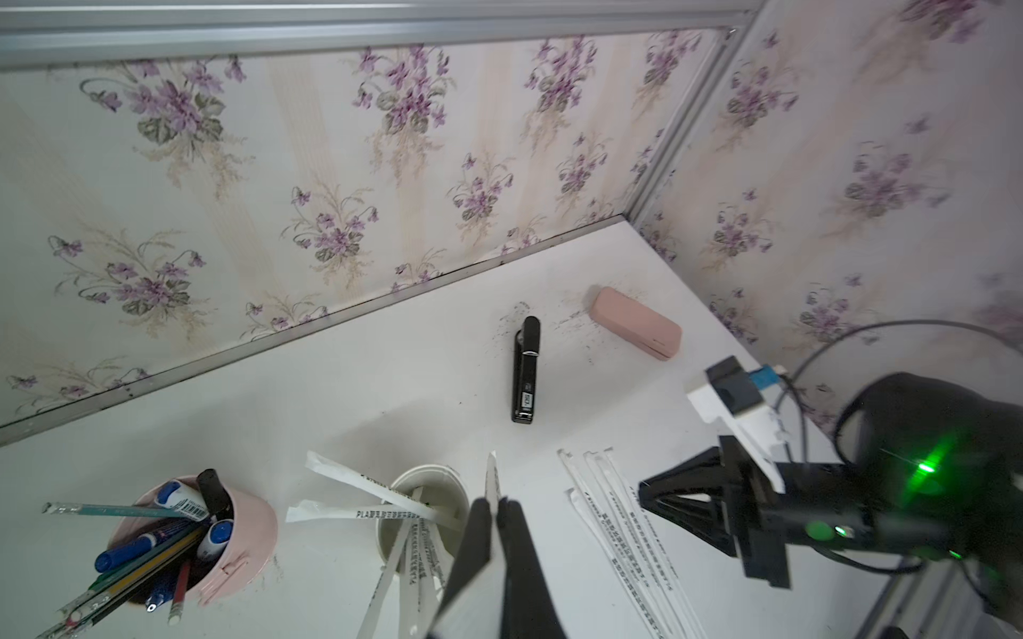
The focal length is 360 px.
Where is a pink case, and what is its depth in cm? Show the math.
Pixel: (619, 313)
Endpoints: (595, 299), (679, 348)
Apparent size = sqrt((679 - 595)^2 + (348 - 299)^2) = 97 px
Real size: about 16.6 cm
Depth = focal length * real size / apparent size = 360 * 16.6 / 97 = 61.6 cm
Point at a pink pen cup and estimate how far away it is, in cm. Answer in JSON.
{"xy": [246, 555], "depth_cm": 34.6}
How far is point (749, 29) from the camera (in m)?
0.593
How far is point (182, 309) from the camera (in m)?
0.456
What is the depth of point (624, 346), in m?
0.649
